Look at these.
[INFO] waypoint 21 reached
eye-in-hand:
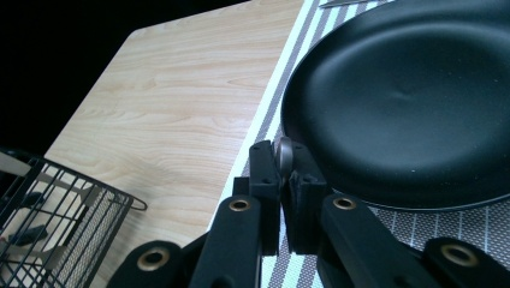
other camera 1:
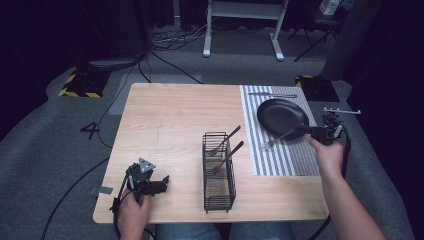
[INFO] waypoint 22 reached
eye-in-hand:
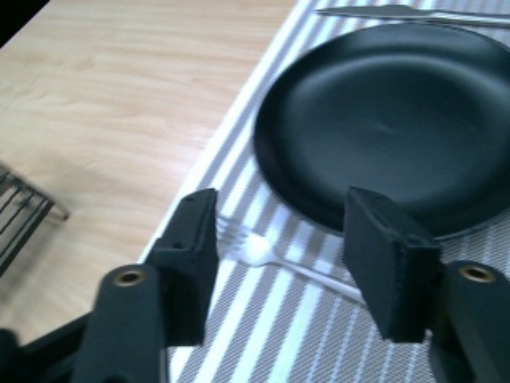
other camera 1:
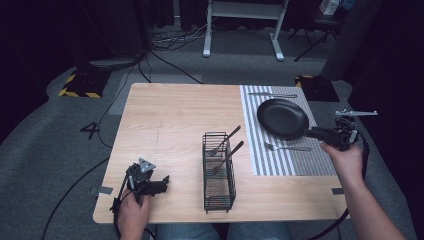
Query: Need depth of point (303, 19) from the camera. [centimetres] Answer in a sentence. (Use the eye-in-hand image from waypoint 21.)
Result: From the look of it, point (303, 19) is 35.5 centimeters from the camera.
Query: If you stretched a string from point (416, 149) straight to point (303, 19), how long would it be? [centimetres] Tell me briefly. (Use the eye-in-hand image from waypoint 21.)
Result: The distance of point (416, 149) from point (303, 19) is about 24.0 centimeters.
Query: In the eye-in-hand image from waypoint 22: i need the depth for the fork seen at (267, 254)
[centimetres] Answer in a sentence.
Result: Seen from the camera, the fork seen at (267, 254) lies at a depth of 25.8 centimeters.
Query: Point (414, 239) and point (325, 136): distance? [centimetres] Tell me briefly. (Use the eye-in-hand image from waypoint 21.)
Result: Point (414, 239) and point (325, 136) sit about 10.6 centimeters from each other.
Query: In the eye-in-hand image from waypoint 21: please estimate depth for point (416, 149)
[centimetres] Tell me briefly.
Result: The photo places point (416, 149) at a depth of 20.3 centimeters.
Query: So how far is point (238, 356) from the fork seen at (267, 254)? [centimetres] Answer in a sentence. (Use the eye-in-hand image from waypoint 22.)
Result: The direct distance between point (238, 356) and the fork seen at (267, 254) works out to 7.2 centimeters.
